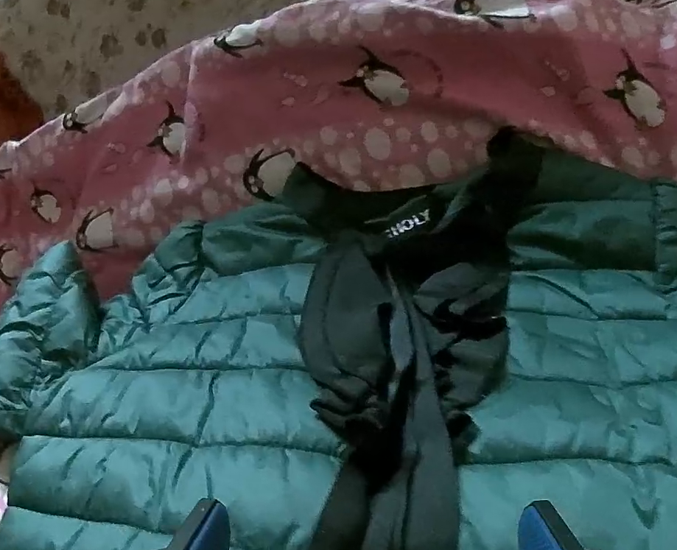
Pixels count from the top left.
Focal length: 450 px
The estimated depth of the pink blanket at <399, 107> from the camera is 12.4 inches.
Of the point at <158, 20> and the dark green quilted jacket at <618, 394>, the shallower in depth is the dark green quilted jacket at <618, 394>.
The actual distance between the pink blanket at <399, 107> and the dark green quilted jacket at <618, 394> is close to 9.4 inches.
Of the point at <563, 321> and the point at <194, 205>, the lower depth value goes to the point at <563, 321>.
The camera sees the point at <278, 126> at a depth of 13.6 inches.
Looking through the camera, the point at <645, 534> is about 4.2 inches away.
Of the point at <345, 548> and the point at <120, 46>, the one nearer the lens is the point at <345, 548>.
